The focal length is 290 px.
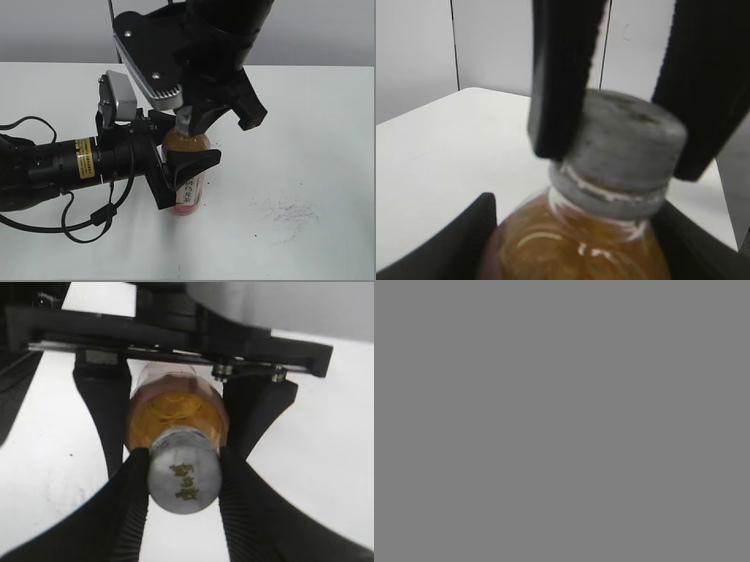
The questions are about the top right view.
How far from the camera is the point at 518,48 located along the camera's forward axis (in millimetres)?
687

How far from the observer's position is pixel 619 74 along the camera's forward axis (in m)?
0.65

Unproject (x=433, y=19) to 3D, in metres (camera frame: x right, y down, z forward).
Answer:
(-0.297, -0.255, 0.667)

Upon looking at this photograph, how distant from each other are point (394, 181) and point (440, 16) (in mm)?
452

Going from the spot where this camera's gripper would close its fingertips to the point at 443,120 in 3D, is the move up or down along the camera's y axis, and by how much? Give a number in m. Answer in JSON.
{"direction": "up", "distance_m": 0.055}

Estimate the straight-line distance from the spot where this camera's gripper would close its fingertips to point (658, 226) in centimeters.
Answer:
3.6

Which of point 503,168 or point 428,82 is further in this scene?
point 428,82

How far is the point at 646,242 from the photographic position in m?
0.09

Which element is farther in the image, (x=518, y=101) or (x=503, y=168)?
(x=518, y=101)

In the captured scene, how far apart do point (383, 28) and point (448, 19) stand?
15.9 centimetres

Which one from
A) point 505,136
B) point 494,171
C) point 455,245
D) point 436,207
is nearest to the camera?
point 455,245

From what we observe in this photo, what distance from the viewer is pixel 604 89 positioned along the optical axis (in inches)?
26.40

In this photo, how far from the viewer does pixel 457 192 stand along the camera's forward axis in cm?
36.9

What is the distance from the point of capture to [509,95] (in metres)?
0.71

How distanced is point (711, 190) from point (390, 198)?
0.42 metres

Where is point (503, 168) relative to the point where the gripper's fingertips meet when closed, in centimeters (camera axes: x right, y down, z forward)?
(-9.0, 2.1, 30.3)

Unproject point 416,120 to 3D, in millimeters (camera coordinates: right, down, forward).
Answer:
(-277, -20, 547)

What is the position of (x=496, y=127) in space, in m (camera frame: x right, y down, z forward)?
(-0.126, -0.007, 0.547)

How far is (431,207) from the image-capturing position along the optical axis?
34.1cm

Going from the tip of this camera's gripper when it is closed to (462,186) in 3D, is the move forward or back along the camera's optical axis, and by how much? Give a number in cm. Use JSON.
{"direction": "forward", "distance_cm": 26.0}

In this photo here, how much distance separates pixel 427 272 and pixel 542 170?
0.36m

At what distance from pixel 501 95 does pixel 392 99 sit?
0.769ft

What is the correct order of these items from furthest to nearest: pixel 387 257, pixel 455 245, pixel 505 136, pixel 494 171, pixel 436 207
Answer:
pixel 505 136
pixel 494 171
pixel 436 207
pixel 387 257
pixel 455 245

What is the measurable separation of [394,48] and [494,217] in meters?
0.63

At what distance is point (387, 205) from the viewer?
33.9cm

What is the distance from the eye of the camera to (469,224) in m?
0.09
